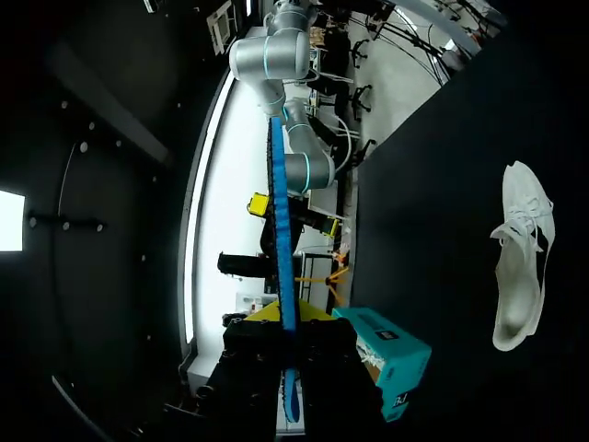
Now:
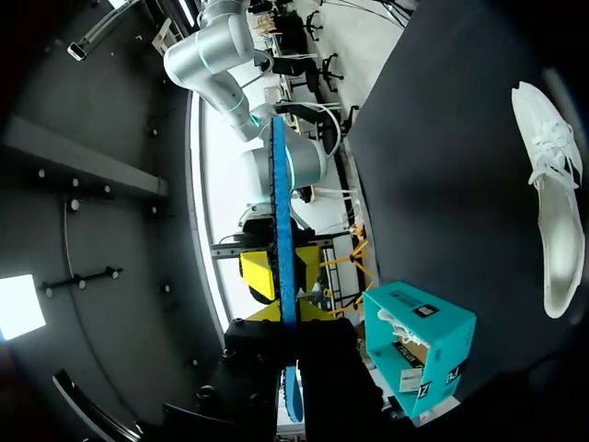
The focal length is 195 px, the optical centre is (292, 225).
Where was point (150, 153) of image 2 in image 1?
[167, 123]
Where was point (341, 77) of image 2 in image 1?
[368, 110]
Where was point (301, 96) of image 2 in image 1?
[325, 115]
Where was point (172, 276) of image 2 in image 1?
[151, 248]
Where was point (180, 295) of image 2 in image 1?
[154, 268]
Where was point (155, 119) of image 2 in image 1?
[182, 92]
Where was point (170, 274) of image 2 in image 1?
[150, 245]
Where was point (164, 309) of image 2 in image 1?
[134, 277]
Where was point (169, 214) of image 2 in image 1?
[167, 187]
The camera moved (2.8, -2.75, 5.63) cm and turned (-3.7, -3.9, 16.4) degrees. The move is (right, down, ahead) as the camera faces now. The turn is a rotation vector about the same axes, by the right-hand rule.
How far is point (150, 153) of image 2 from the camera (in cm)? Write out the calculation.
Match in image 1: (167, 123)
Lens distortion: too large to triangulate
Depth ≈ 256.3 cm
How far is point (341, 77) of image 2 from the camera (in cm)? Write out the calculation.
Match in image 1: (368, 110)
Lens distortion: too large to triangulate
Depth ≈ 208.6 cm
